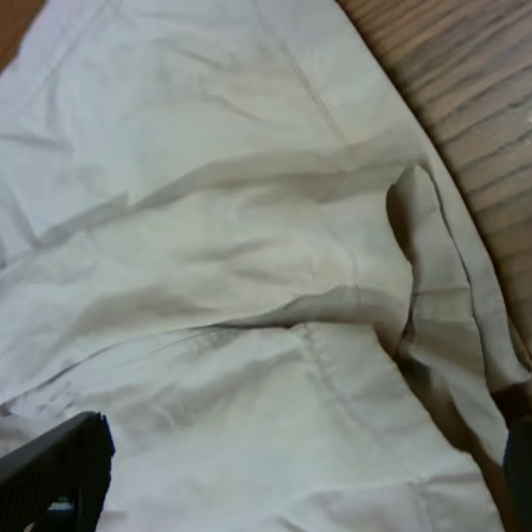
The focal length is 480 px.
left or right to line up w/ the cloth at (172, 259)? left
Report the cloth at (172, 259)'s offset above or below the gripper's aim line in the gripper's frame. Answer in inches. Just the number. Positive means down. 1.1
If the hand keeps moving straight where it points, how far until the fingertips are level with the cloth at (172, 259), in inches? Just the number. 5.8
